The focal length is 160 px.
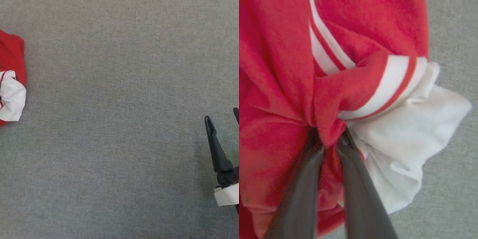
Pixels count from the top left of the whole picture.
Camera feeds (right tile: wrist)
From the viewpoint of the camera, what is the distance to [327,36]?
0.291 ft

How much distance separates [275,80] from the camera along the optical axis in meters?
0.081

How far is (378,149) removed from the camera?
0.305ft

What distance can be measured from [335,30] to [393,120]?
0.060m

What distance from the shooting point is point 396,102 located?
0.308 ft

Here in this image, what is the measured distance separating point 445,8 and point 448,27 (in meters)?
0.012

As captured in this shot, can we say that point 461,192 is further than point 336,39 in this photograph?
Yes

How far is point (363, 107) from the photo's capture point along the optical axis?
88 millimetres

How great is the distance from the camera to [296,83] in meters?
0.081

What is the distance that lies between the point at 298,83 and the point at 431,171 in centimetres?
11.3

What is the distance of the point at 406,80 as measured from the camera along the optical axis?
0.298 feet

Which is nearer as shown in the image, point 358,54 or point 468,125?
point 358,54

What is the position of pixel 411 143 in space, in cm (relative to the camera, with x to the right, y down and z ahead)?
(2.7, 1.2, 9.5)

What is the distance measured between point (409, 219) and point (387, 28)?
137 millimetres

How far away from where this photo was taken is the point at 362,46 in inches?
3.66

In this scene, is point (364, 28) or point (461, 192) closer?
point (364, 28)

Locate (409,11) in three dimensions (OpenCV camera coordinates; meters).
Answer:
(0.029, -0.063, 0.099)

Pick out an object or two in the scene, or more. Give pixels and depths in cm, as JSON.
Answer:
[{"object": "white sleeve", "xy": [410, 132], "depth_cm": 9.5}, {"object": "garment", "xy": [271, 83], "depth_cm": 7.9}]
